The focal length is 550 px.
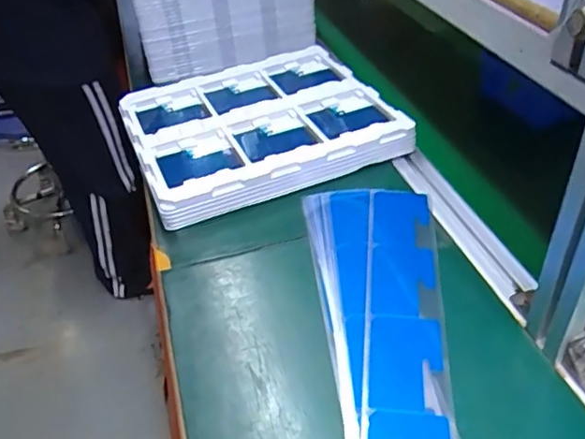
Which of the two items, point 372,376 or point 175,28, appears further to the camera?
point 175,28

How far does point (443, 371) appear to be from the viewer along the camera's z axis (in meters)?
0.453

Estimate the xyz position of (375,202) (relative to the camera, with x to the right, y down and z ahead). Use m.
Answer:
(0.092, -0.019, 0.614)

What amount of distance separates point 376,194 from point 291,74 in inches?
9.84

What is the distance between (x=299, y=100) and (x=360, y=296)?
31.4 centimetres

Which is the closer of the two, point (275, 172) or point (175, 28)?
point (275, 172)

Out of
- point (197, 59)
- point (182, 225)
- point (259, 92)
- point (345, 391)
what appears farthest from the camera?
point (197, 59)

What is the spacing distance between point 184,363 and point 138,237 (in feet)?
2.997

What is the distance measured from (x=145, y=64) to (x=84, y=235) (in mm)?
859

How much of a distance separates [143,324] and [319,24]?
920 millimetres

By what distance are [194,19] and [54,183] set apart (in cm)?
112.6

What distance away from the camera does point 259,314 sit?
1.677 feet

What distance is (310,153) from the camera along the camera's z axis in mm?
648

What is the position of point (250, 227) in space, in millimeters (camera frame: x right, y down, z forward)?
(-47, 9, 613)

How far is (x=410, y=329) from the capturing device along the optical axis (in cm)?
48.1

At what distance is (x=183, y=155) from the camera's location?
670 millimetres

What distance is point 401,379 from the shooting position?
1.455 ft

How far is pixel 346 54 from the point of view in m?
0.911

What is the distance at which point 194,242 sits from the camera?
0.600 m

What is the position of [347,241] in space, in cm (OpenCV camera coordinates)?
(5.7, 2.2, 56.9)

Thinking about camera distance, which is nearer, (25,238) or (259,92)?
(259,92)

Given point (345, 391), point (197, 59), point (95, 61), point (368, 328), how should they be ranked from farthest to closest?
point (95, 61) > point (197, 59) > point (368, 328) > point (345, 391)

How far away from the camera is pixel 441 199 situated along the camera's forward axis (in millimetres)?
634
